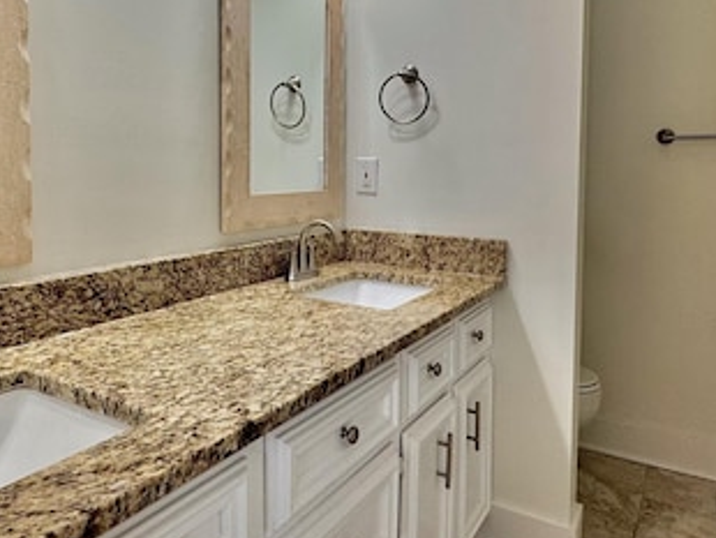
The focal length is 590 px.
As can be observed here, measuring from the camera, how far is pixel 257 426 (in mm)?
781

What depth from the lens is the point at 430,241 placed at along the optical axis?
189 centimetres

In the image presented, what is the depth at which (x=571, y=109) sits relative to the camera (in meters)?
1.66

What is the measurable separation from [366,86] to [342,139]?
19 centimetres

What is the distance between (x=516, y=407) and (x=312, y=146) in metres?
0.99

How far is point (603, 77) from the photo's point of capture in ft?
7.80

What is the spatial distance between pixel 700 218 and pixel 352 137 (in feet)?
4.36

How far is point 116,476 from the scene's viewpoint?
629 mm

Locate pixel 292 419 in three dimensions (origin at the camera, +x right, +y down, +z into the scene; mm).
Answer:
(-105, 212, 894)

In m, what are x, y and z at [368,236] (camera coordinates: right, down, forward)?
(0.02, -0.12, 1.98)

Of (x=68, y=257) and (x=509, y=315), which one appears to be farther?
(x=509, y=315)

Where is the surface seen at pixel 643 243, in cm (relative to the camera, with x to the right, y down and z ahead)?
(107, -12, 242)

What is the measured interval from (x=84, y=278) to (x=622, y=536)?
5.97ft

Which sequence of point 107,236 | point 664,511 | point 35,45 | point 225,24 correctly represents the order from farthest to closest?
point 664,511
point 225,24
point 107,236
point 35,45

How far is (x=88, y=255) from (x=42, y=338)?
0.19m

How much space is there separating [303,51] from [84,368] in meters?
1.19

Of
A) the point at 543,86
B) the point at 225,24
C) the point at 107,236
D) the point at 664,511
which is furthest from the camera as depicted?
the point at 664,511

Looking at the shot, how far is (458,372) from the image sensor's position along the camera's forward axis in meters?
1.57

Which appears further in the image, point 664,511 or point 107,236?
point 664,511

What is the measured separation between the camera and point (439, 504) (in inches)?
58.7

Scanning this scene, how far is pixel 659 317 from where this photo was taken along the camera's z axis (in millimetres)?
2445

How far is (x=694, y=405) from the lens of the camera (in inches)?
96.1
